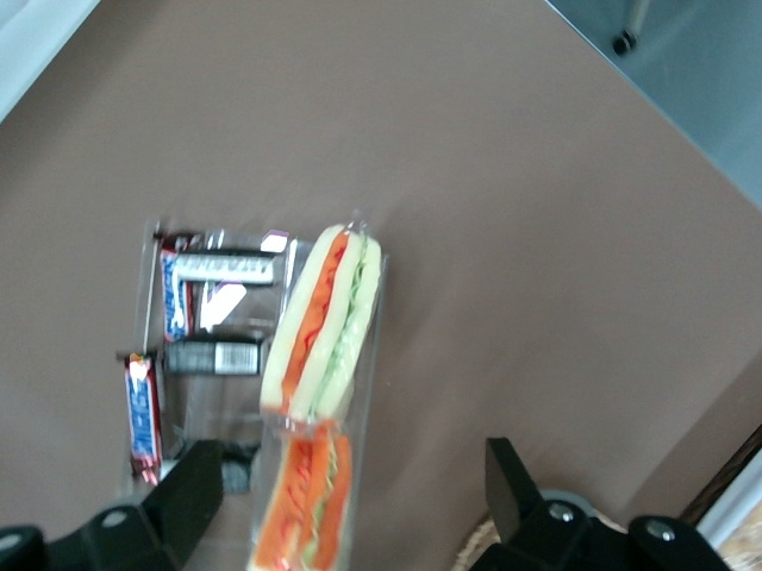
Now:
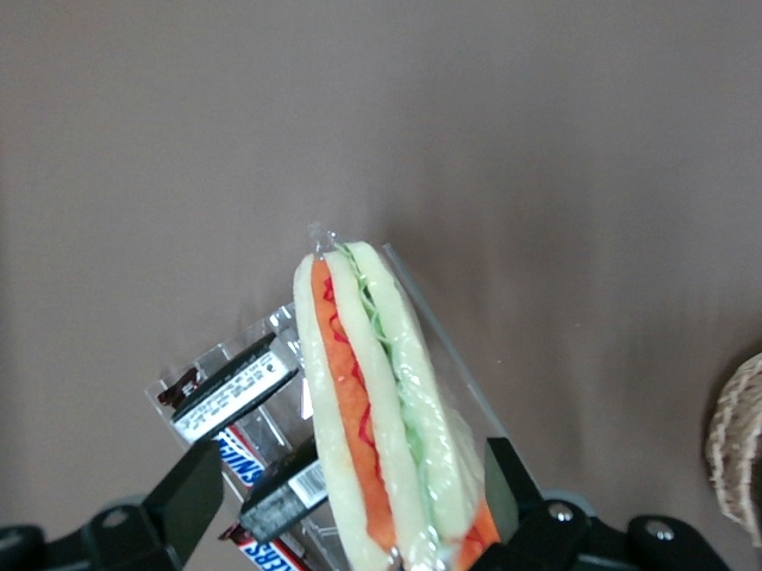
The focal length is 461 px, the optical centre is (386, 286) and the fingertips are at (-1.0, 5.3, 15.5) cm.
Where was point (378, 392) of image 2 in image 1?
[331, 325]
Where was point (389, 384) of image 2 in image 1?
[339, 325]
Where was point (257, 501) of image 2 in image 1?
[189, 343]
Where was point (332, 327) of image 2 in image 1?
[328, 274]
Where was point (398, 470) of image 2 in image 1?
[315, 368]
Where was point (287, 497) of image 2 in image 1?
[207, 356]
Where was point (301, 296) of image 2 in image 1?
[322, 245]
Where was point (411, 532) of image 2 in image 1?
[303, 399]
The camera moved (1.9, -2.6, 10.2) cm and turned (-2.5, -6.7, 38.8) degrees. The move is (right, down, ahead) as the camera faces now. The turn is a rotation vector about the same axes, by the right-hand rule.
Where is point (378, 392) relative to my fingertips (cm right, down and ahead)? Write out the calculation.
In image 1: (331, 325)
Lens distortion: small
With the camera's turn undone = (331, 325) rotated by (2.5, 6.7, -38.8) degrees = (411, 314)
Disparity in y = 314 - 392 = -78 px
Pixels from centre = 314 - 286 = 28 px
Depth = (focal length × move down - pixels from centre × move ahead) / disparity = (461 × (-2.6) - 28 × 10.2) / (-78) = (-1198.6 - 285.6) / (-78) = -1484.2 / (-78) = 19.0 cm
Right of the camera = (x - centre x) × depth / focal length = (378 - 386) × 19.0 / 461 = -0.3 cm
Down from the camera = (y - centre y) × depth / focal length = (392 - 286) × 19.0 / 461 = 4.4 cm
From the fingertips = (right, down, depth) - fingertips = (-0.3, 4.4, 19.0) - (-1.0, 5.3, 15.5) = (0.7, -0.9, 3.5) cm
Would the fingertips close on that exact spot? no
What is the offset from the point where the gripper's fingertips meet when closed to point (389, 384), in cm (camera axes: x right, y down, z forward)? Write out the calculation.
In image 1: (339, 325)
Lens distortion: small
With the camera's turn undone = (339, 325) rotated by (2.5, 6.7, -38.8) degrees = (417, 309)
Disparity in y = 309 - 384 = -75 px
Pixels from centre = 309 - 286 = 23 px
Depth = (focal length × move down - pixels from centre × move ahead) / disparity = (461 × (-2.6) - 23 × 10.2) / (-75) = (-1198.6 - 234.6) / (-75) = -1433.2 / (-75) = 19.1 cm
Right of the camera = (x - centre x) × depth / focal length = (389 - 386) × 19.1 / 461 = 0.1 cm
Down from the camera = (y - centre y) × depth / focal length = (384 - 286) × 19.1 / 461 = 4.1 cm
From the fingertips = (right, down, depth) - fingertips = (0.1, 4.1, 19.1) - (-1.0, 5.3, 15.5) = (1.1, -1.2, 3.6) cm
Would the fingertips close on that exact spot? no
